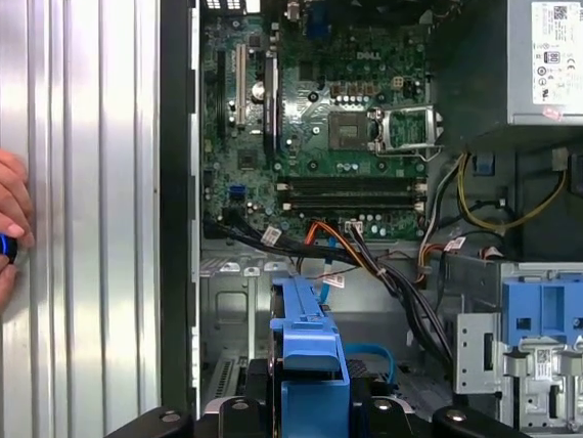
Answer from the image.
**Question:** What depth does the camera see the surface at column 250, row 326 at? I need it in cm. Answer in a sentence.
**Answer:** As far as I can tell, the surface at column 250, row 326 is 44.9 centimeters from the camera.

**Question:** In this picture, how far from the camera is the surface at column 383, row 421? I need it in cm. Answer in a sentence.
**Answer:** Measured from the camera, the surface at column 383, row 421 is 10.6 centimeters away.

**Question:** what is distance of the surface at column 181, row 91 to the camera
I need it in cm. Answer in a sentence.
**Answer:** From the viewpoint of this photo, the surface at column 181, row 91 is 28.2 centimeters away.

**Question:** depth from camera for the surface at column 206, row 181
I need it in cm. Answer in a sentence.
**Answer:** The camera is separated from the surface at column 206, row 181 by 43.0 centimeters.

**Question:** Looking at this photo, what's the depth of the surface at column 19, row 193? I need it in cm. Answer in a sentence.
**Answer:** From the viewpoint of this photo, the surface at column 19, row 193 is 42.1 centimeters away.

